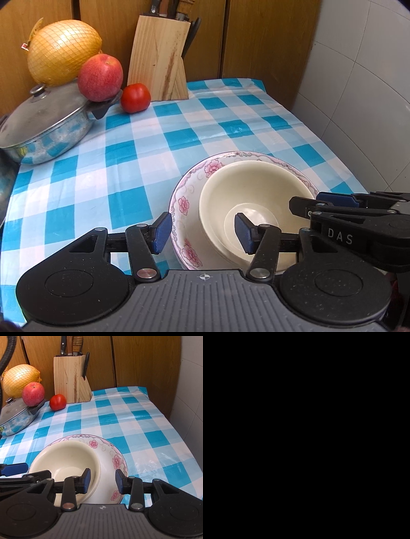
Ranking the wooden knife block at (159, 59) and the netted pomelo at (64, 51) by depth, the farther comes out as the wooden knife block.
The z-distance from the camera to the lidded metal pot at (46, 127) is 22.1 centimeters.
Of the red apple at (100, 76) and the tomato at (135, 98), the one with the larger depth is the tomato.
The camera is separated from the cream bowl at (256, 184) by 20.1 centimeters.
In this image, the depth of the blue checked tablecloth at (123, 159) is roughly 30.2 centimeters.
The real-world distance between the wooden knife block at (159, 59) and the blue checked tablecloth at (123, 159) is approximately 24.1 centimeters.
